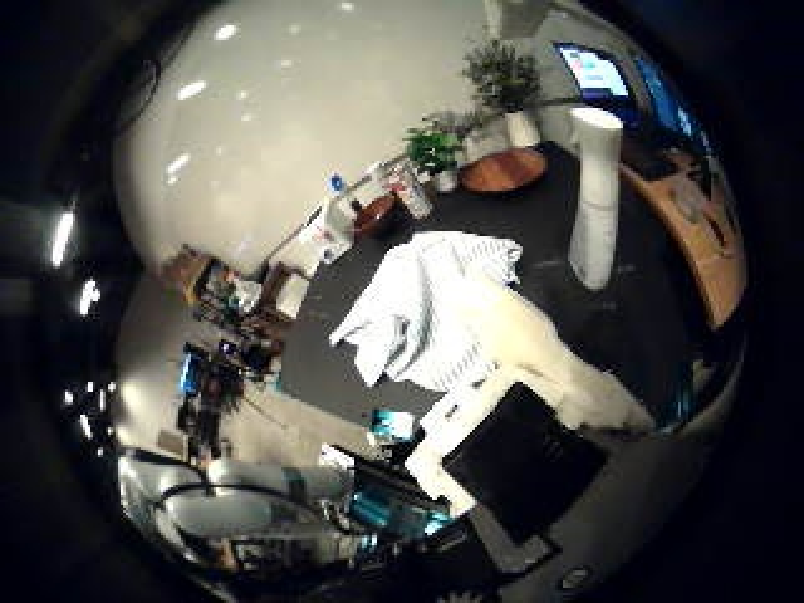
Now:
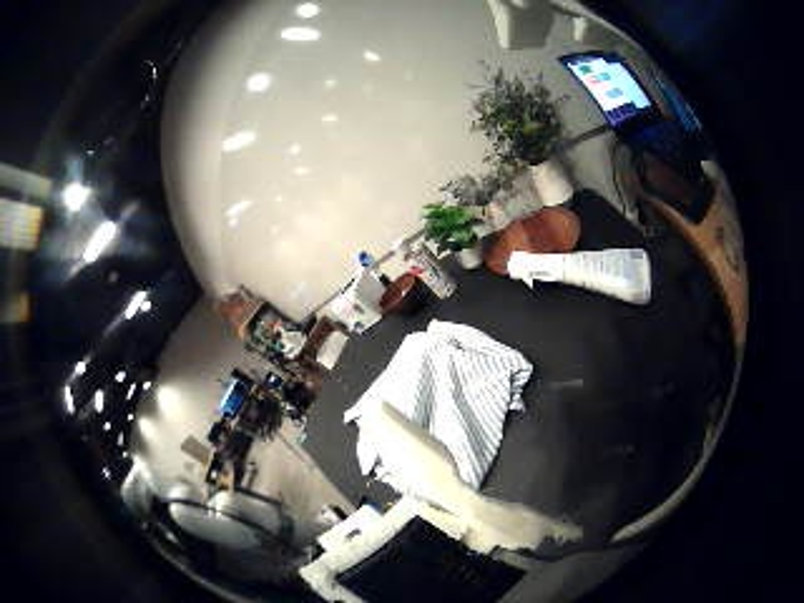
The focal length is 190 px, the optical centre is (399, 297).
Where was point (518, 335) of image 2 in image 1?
[503, 231]
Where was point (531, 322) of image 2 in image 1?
[509, 225]
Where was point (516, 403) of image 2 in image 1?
[513, 276]
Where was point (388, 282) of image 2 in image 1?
[360, 208]
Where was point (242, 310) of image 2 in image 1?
[188, 271]
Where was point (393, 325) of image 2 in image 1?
[370, 245]
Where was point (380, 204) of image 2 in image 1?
[353, 132]
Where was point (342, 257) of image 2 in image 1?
[303, 191]
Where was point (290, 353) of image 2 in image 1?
[246, 305]
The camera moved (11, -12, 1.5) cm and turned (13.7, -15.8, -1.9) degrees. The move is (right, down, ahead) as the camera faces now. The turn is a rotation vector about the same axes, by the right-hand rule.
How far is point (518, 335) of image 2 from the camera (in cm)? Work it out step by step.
Same point in image 1: (503, 231)
Lens distortion: too large to triangulate
Depth by eye ≈ 32.6 cm
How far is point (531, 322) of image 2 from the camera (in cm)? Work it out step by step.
Same point in image 1: (509, 225)
Lens distortion: too large to triangulate
Depth by eye ≈ 32.1 cm
